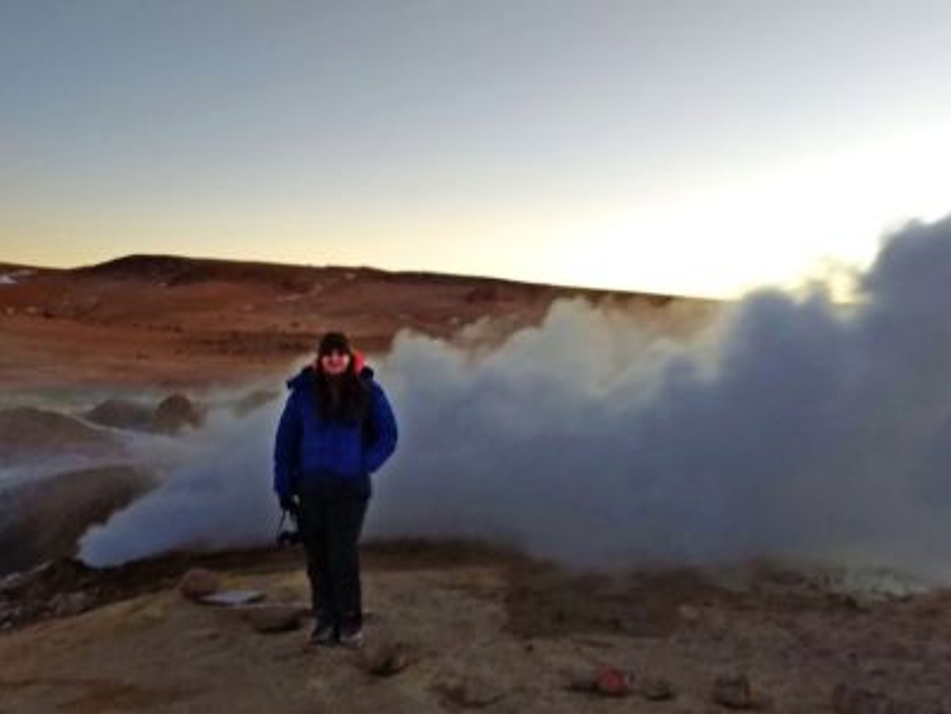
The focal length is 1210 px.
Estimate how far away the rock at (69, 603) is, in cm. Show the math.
Edge pixels: (52, 606), (94, 598)
True size ≈ 25.3 cm
Size in the image = sqrt((94 - 52)^2 + (606 - 598)^2) = 43 px
Depth = focal length * true size / size in the image = 1210 * 25.3 / 43 = 711.9 cm
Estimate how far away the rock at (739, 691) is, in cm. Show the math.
Edge pixels: (711, 699), (767, 699)
True size ≈ 21.0 cm
Size in the image = 767 - 711 = 56 px
Depth = focal length * true size / size in the image = 1210 * 21.0 / 56 = 453.8 cm
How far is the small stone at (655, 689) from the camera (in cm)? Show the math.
Edge pixels: (639, 690), (675, 690)
True size ≈ 14.1 cm
Size in the image = 675 - 639 = 36 px
Depth = focal length * true size / size in the image = 1210 * 14.1 / 36 = 473.9 cm
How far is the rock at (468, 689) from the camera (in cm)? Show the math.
Edge pixels: (430, 686), (505, 696)
True size ≈ 28.6 cm
Size in the image = sqrt((505 - 430)^2 + (696 - 686)^2) = 76 px
Depth = focal length * true size / size in the image = 1210 * 28.6 / 76 = 455.3 cm
